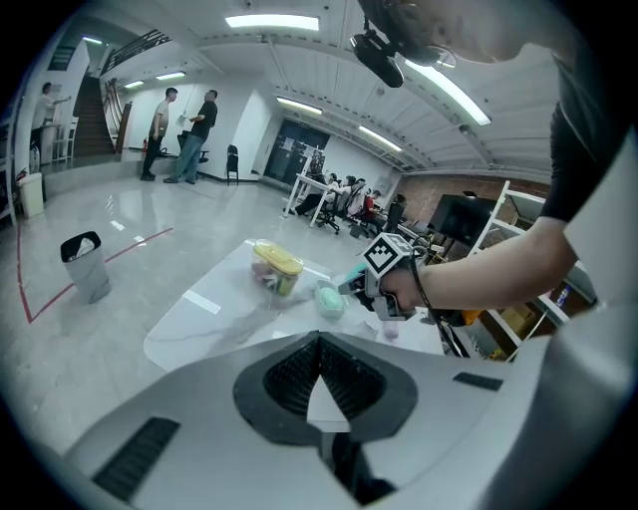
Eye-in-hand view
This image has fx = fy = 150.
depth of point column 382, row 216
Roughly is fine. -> Depth: 3.77 m.
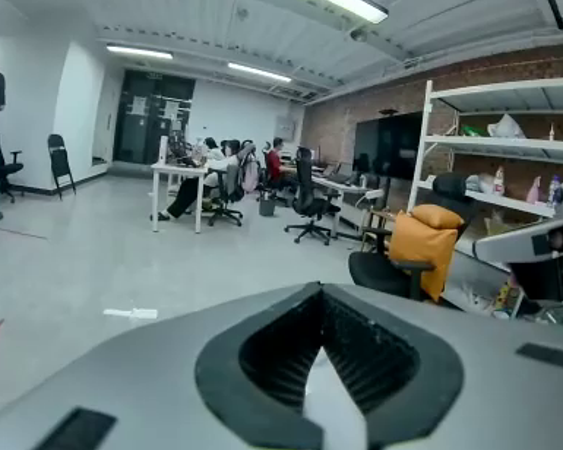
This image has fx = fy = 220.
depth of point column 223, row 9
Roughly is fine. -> Depth: 2.03 m.
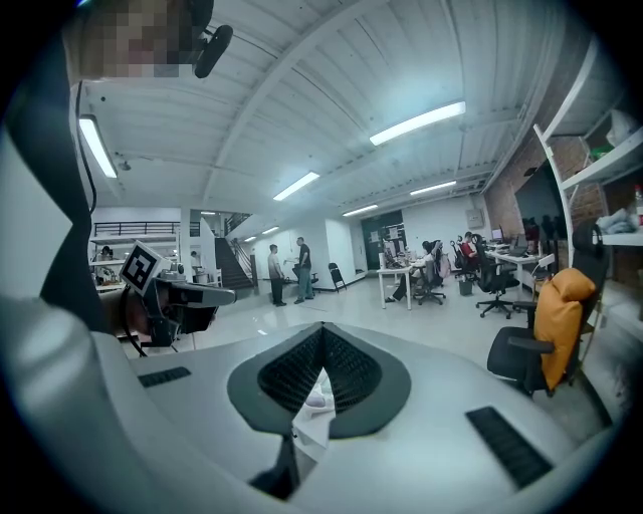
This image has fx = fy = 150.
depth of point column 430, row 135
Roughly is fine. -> Depth: 1.68 m.
